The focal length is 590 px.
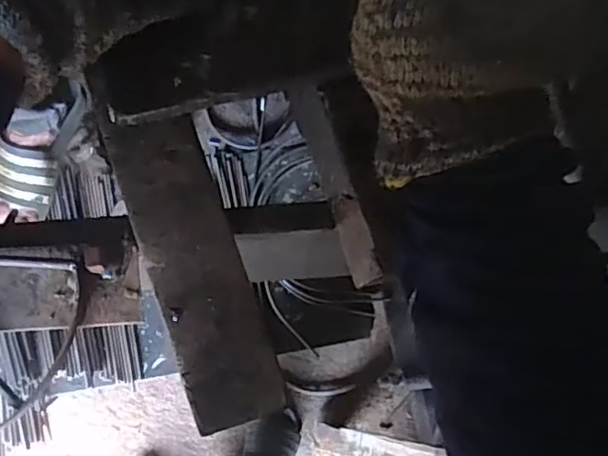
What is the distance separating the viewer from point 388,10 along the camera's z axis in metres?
0.23

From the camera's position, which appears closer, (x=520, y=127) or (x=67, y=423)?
(x=520, y=127)

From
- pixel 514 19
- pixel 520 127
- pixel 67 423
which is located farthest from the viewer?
pixel 67 423

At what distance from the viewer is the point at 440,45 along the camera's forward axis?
23.1 centimetres

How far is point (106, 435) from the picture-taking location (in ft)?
3.84

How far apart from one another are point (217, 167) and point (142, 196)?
2.098 ft

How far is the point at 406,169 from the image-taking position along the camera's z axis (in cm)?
27.4

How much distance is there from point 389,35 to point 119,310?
0.655 feet

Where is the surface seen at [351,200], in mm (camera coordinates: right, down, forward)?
(22, -14, 335)

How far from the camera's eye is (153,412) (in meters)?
1.20

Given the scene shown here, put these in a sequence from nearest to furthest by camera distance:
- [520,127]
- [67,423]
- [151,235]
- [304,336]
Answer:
[520,127]
[151,235]
[304,336]
[67,423]

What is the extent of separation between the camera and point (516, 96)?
26.3 centimetres

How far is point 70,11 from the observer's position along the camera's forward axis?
0.24 m

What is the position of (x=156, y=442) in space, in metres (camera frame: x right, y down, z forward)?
(-0.314, 0.454, 1.188)

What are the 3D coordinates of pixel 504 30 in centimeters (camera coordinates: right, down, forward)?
(6.5, -6.7, 22.9)

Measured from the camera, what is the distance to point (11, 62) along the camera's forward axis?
237 mm

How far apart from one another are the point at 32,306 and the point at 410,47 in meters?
0.23

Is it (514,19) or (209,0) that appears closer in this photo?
(514,19)

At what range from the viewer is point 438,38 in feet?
0.76

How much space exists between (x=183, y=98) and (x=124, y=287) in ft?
0.36

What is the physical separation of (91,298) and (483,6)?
0.768 feet
